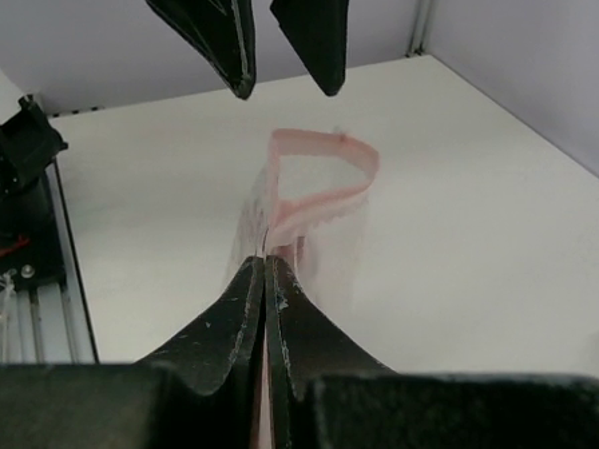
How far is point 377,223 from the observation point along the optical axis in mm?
654

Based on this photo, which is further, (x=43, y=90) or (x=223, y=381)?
(x=43, y=90)

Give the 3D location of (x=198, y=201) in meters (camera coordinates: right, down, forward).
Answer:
(-0.128, -0.030, 0.658)

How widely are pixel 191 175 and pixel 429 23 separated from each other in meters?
0.623

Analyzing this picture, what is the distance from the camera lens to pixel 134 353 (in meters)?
0.495

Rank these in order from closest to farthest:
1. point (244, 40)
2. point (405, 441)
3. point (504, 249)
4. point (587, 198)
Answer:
point (405, 441) → point (244, 40) → point (504, 249) → point (587, 198)

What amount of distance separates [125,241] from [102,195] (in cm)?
9.0

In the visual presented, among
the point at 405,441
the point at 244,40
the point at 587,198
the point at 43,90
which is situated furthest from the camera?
the point at 43,90

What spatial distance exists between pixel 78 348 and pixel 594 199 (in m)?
0.675

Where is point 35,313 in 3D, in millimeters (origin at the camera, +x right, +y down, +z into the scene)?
(-266, 89, 519)

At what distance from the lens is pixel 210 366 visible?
76 mm

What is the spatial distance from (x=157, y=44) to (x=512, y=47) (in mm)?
590

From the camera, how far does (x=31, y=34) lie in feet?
2.431

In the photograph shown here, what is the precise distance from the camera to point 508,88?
35.27 inches

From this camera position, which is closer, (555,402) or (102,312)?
(555,402)

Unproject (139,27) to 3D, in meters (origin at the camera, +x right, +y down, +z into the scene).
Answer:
(-0.254, -0.314, 0.806)

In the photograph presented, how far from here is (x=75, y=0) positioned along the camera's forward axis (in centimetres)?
73.6

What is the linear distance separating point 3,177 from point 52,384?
1.785 ft

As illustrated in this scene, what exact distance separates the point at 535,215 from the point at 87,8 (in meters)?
0.700

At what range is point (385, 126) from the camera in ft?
2.683

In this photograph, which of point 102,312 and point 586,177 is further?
point 586,177

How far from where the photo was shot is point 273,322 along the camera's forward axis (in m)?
0.099

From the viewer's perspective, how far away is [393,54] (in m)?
1.074
